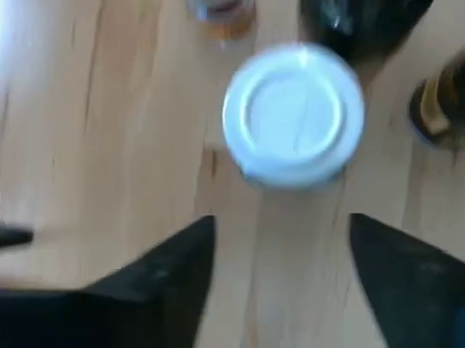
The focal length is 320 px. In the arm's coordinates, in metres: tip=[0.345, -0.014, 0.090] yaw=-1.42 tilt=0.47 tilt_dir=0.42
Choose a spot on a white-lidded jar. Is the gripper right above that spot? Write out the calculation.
White-lidded jar: at (294, 96)
Going straight down, the gripper lands at: (286, 217)
Offset right in the picture ≈ 0.005 m
Offset up in the picture ≈ 0.042 m
Picture right, in the arm's axes = (cos(yaw), sin(yaw)) = (cos(-1.42), sin(-1.42)) = (0.150, -0.989)
Picture up, in the arm's axes = (-sin(yaw), cos(yaw)) = (0.989, 0.150)
Move = offset right * picture right + offset up * picture up = 0.005 * (0.150, -0.989) + 0.042 * (0.989, 0.150) = (0.042, 0.001) m
Goal = tip + move = (0.345, -0.014) + (0.042, 0.001) = (0.387, -0.013) m
Length of the move = sqrt(0.042^2 + 0.001^2) = 0.042 m
Lined up (within 0.02 m)? 0.042 >= 0.02, so no
